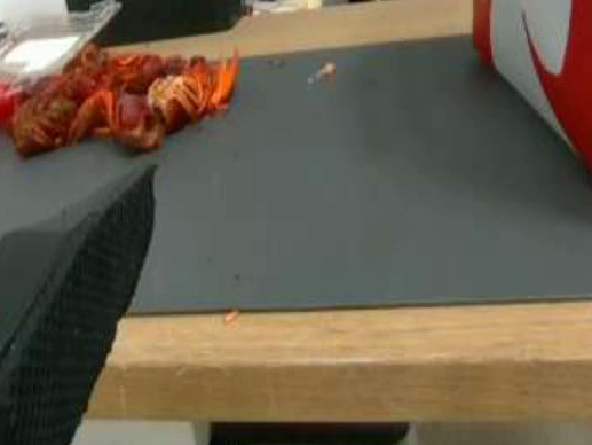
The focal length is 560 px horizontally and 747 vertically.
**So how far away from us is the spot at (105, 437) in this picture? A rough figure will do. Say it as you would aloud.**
one hundred twenty-five centimetres

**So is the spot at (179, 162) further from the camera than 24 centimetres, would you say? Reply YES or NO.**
YES

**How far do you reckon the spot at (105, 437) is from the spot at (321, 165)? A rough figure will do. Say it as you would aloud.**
one hundred seven centimetres

